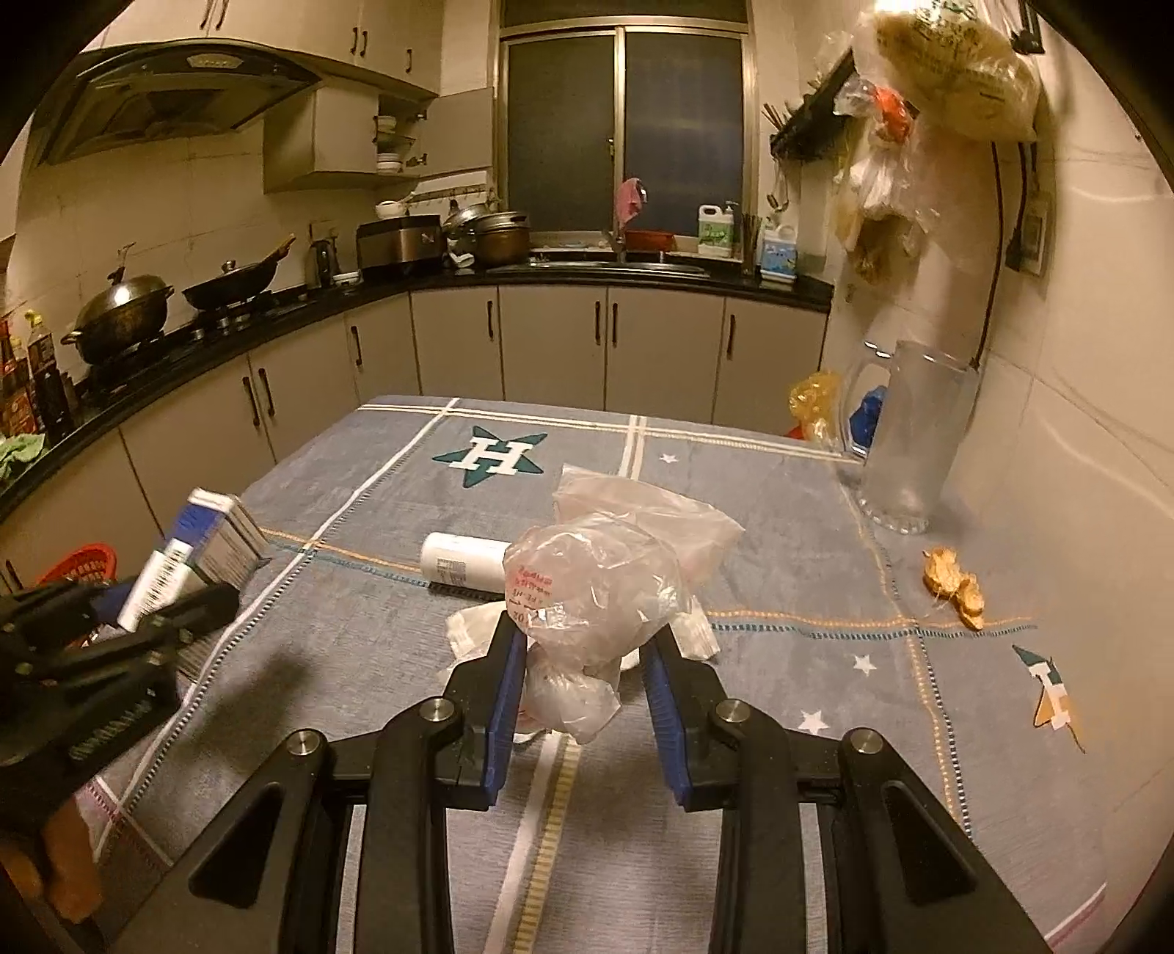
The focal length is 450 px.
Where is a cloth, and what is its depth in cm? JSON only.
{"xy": [829, 630], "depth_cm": 23.3}
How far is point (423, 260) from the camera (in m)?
1.393
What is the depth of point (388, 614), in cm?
24.1
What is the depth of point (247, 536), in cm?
15.9
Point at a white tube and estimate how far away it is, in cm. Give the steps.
Pixel: (458, 561)
Edges: (460, 586), (466, 537)
Apparent span = sqrt((466 - 460)^2 + (586 - 537)^2) = 49 px
Physical span: about 2.9 cm
Distance = focal length * physical span / apparent span = 450 * 2.9 / 49 = 26.6 cm
